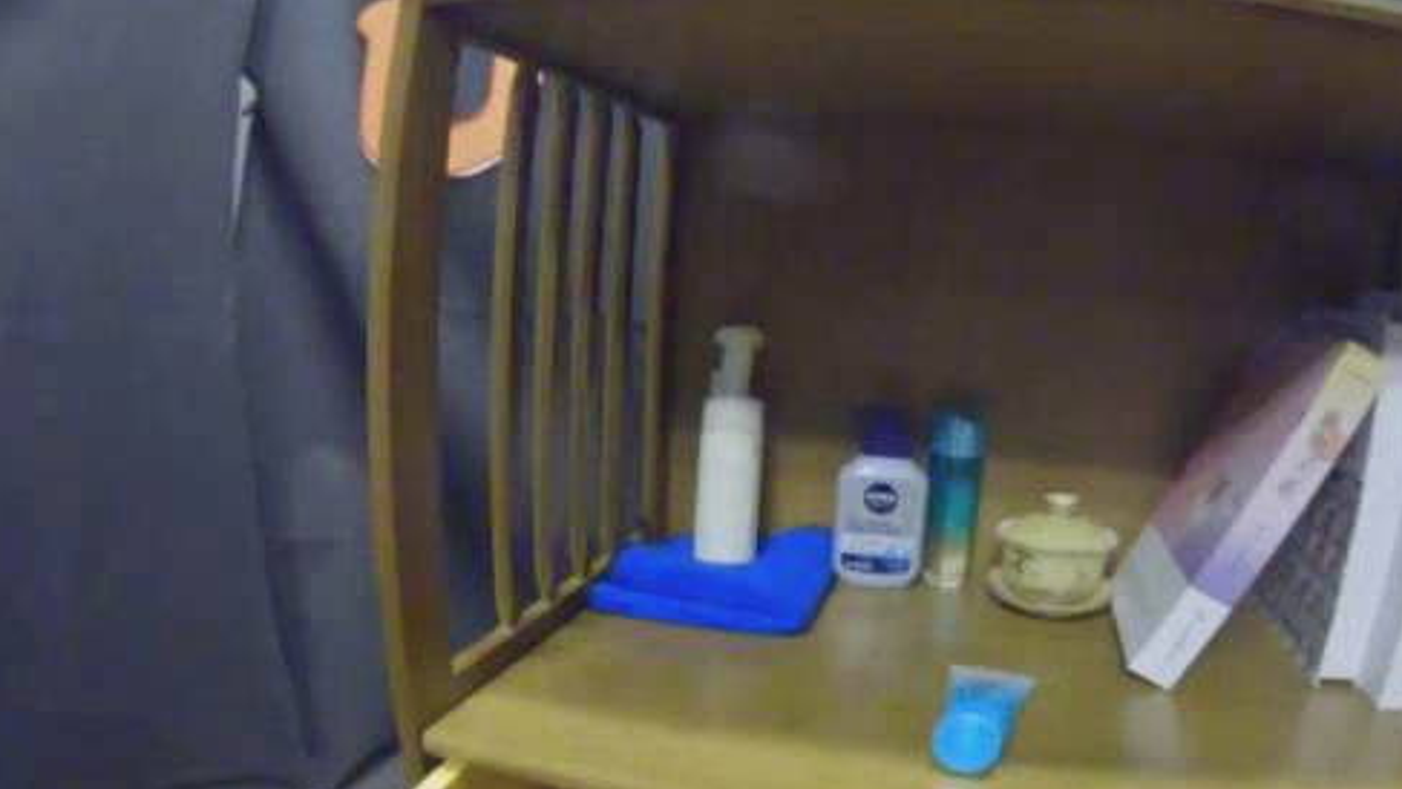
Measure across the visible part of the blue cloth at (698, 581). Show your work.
Physical size ≈ 14.6 cm
Edge pixels: (603, 581), (830, 581)
Size in the image = 830 - 603 = 227 px
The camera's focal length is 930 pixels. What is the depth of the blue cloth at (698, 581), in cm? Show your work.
Depth = focal length × physical size / size in the image = 930 × 14.6 / 227 = 59.8 cm
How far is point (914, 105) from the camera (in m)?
0.522
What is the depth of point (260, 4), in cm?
90.9
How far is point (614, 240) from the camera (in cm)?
55.9
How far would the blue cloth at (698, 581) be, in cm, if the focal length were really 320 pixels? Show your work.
Depth = focal length × physical size / size in the image = 320 × 14.6 / 227 = 20.6 cm
